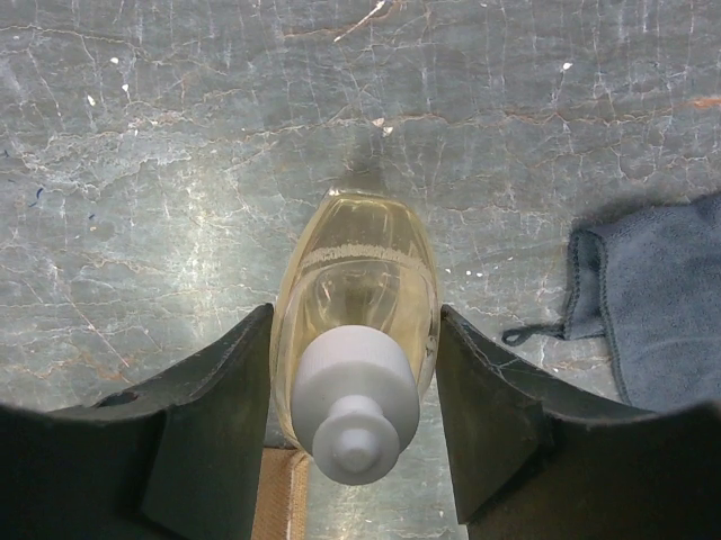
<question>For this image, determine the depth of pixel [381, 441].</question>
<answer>3.8 inches</answer>
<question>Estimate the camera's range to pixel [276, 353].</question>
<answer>5.3 inches</answer>
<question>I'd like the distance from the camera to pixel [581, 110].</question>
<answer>10.1 inches</answer>
